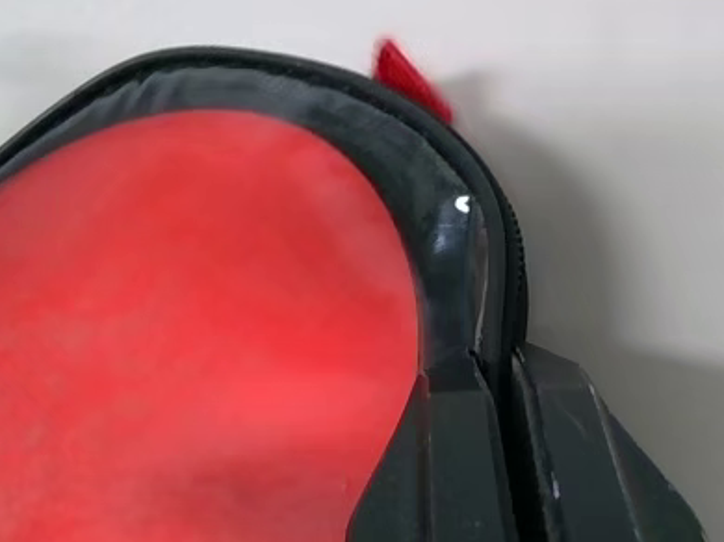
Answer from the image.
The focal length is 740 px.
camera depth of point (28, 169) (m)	0.176
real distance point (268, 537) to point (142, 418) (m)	0.034
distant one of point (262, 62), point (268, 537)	point (262, 62)
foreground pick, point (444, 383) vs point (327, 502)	point (444, 383)
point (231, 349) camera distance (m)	0.120
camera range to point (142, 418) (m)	0.123
